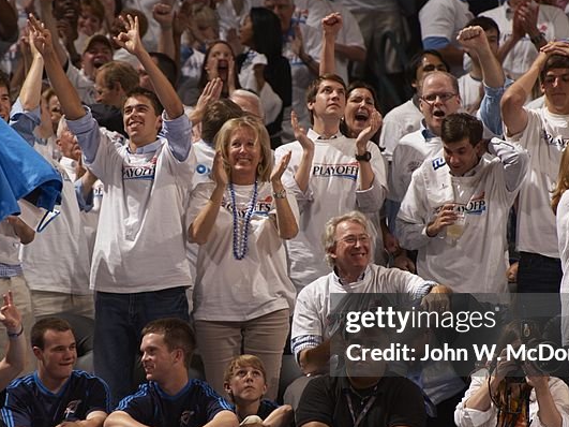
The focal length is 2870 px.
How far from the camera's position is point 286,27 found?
23099mm

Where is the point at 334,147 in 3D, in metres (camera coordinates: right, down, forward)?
(0.32, -0.42, 18.40)

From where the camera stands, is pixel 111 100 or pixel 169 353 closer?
pixel 169 353

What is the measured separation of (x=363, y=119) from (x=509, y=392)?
12.1ft

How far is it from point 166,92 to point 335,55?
702 cm

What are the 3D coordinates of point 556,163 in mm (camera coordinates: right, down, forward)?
(1709, -313, 18088)

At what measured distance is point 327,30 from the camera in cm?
1923

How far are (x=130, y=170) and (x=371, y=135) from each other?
167 cm

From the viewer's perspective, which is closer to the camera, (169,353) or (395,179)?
(169,353)

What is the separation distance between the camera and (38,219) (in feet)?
48.8

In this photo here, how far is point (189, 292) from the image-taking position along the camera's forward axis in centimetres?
1784

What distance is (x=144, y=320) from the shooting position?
56.0 ft

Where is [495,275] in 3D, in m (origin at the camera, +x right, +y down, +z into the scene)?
(1.26, 0.37, 17.17)

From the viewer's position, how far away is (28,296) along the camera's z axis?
18.1 metres

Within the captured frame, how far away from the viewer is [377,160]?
18501 mm

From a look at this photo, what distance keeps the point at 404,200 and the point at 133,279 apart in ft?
6.02

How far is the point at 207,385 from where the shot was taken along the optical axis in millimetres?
16057

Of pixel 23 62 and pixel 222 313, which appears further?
pixel 23 62

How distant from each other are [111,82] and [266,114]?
2.93 m

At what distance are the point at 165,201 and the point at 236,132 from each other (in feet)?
2.00

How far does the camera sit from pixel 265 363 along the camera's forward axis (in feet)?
56.0
